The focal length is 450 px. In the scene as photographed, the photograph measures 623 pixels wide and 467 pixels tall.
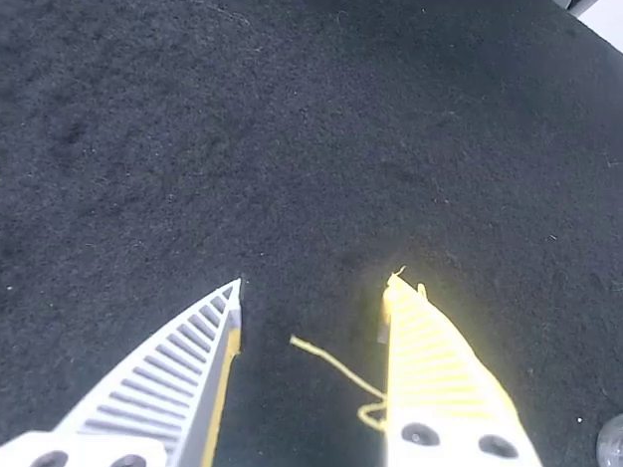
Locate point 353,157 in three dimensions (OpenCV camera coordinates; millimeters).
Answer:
(20, -36, 215)

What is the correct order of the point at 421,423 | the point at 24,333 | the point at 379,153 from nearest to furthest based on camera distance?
the point at 421,423 < the point at 24,333 < the point at 379,153

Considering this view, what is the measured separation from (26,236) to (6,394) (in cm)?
5.2

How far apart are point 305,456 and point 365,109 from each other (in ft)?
0.523

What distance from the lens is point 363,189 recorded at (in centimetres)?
21.1

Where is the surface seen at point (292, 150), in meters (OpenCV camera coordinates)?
(-0.009, -0.038, 0.204)

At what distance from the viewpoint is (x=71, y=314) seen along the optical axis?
0.151 meters

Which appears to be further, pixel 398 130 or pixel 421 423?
pixel 398 130

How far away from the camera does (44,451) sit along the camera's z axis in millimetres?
68

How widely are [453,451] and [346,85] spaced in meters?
0.191

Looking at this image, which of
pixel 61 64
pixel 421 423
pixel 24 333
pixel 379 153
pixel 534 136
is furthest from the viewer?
pixel 534 136

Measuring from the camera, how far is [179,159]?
0.604ft

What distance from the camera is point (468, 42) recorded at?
27.7 centimetres

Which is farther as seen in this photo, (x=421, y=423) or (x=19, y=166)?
(x=19, y=166)

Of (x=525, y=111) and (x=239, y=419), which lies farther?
(x=525, y=111)

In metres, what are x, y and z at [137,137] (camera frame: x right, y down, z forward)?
(-0.070, -0.039, 0.181)

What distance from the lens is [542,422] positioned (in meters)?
0.202

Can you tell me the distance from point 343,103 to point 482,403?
16.9 centimetres

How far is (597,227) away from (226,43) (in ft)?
0.731

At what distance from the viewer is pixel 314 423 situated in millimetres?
168

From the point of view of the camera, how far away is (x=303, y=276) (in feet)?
0.607

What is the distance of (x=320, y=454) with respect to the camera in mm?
165
